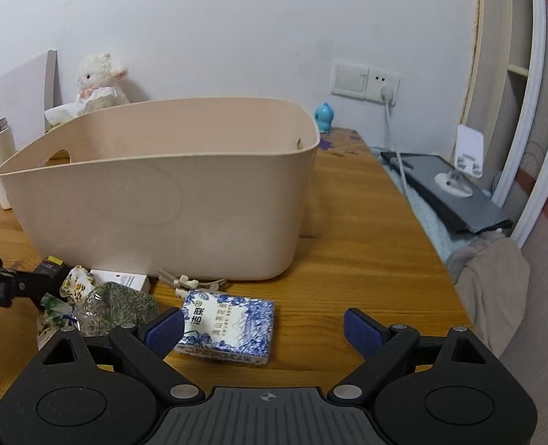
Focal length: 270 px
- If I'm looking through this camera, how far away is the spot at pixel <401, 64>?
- Approximately 56.0 cm.
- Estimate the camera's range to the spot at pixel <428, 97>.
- Approximately 60.1 cm.
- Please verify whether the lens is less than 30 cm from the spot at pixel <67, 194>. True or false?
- True.
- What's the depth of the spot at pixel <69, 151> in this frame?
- Approximately 27.5 cm.
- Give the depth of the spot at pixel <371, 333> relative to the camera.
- Approximately 10.0 cm.
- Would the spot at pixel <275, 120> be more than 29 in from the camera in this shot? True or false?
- False.
